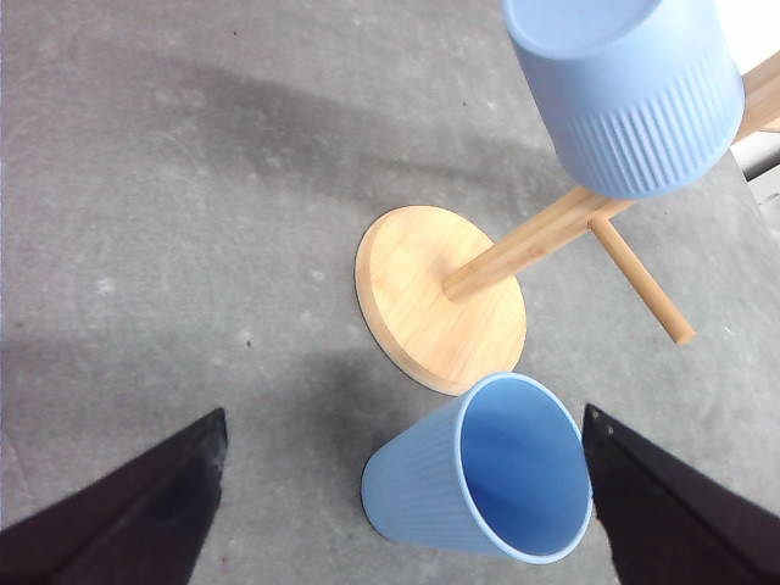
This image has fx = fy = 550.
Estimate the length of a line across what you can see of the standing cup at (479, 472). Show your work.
Physical size ≈ 7.9 cm
Edge pixels: (467, 549), (496, 374)
Size in pixels = √((496 - 467)² + (549 - 374)²) = 177 px
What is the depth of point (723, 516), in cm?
8.2
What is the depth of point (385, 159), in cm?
45.2
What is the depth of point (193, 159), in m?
0.353
